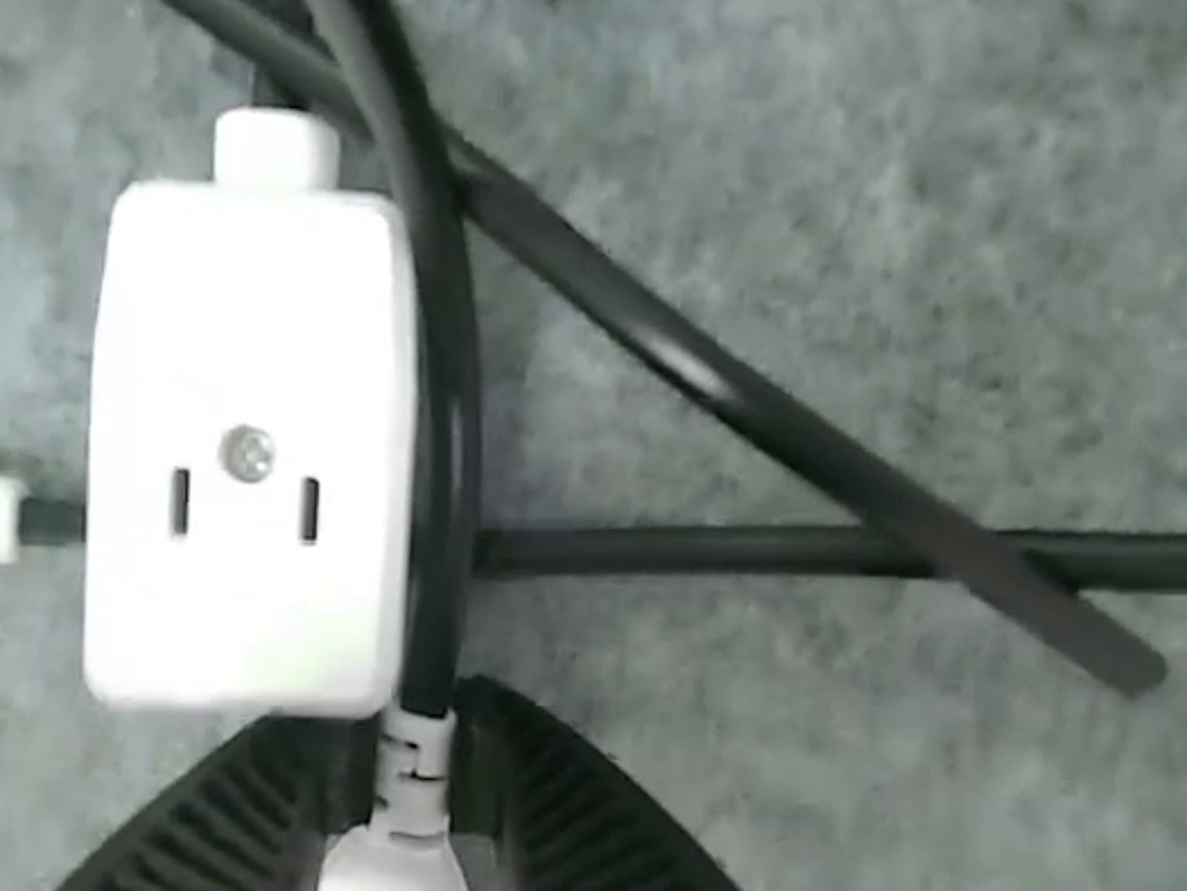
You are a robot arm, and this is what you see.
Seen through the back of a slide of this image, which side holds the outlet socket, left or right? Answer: right
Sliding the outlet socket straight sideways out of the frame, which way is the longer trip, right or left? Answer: right
